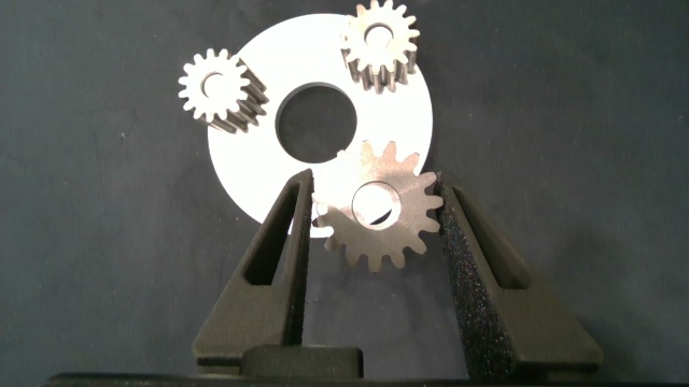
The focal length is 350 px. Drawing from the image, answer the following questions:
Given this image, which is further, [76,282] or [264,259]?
[76,282]

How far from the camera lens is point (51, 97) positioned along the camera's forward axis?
0.815 feet

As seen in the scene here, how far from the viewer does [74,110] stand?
0.804 ft

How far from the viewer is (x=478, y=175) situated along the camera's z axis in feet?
0.69

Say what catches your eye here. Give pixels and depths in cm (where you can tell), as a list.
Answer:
- silvery planetary gear [379, 206]
- white carrier pin [321, 220]: 11.0 cm
- white carrier disc [258, 162]: 21.7 cm

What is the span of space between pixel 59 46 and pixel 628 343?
16.45 inches

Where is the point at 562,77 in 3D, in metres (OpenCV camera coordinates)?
(0.133, -0.070, 0.211)

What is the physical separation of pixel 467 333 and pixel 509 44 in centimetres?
19.5

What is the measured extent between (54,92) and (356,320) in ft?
0.87

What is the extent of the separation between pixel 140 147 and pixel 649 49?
0.33 m

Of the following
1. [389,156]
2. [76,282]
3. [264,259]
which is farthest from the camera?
[76,282]

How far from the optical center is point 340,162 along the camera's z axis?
110mm

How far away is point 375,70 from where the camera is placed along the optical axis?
0.602 ft

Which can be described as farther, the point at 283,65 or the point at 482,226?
the point at 283,65

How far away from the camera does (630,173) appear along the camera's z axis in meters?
0.20

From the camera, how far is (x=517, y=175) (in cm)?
20.8

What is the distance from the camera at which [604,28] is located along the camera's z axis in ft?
0.69

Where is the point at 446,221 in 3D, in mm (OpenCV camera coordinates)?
(31, 9, 106)
